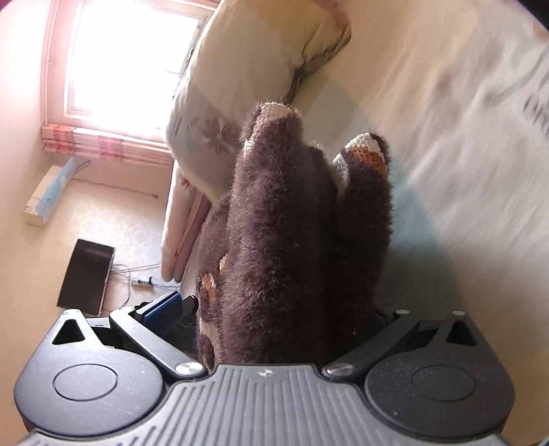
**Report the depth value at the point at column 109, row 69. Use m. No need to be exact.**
1.8 m

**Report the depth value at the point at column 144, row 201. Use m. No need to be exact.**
2.6 m

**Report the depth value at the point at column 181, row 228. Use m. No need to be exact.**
1.3 m

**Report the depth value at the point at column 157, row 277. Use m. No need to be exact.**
2.2 m

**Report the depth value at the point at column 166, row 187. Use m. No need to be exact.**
2.8 m

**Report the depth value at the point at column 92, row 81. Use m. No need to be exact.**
1.9 m

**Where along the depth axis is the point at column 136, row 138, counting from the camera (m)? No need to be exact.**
2.3 m

